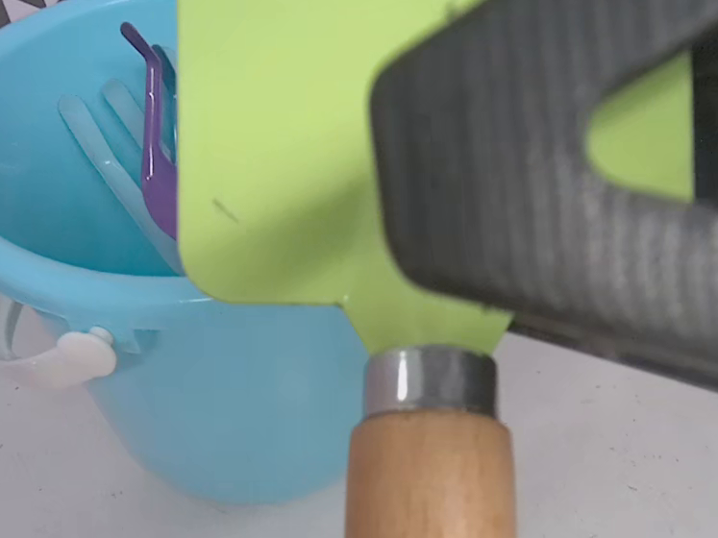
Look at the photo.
(1) 20 cm: is the spot at pixel (501, 464) farther than that from the camera? Reply YES or NO.
Solution: NO
(2) How far does the camera sit from the spot at pixel (79, 126)? Answer in cm. Leave out the unit.
Solution: 34.0
(3) So how far away from us is the spot at pixel (592, 522) in this picture? Answer in cm. Leave out the unit.
Solution: 34.4
(4) Which is further off, the spot at pixel (401, 537) or the spot at pixel (676, 506)?
Solution: spot at pixel (676, 506)
(5) how far away is the spot at pixel (48, 483) from the camera in this shot
Answer in cm. Leave out the unit.
Solution: 35.1
(6) Looking at this photo, what's the depth of the spot at pixel (120, 213)? Answer in cm. Leave out the unit.
Solution: 36.8
(7) How far would I have to move to get from the spot at pixel (48, 483) to the spot at pixel (592, 522) in a straight line? Answer in cm. Leave out the unit.
Solution: 30.6
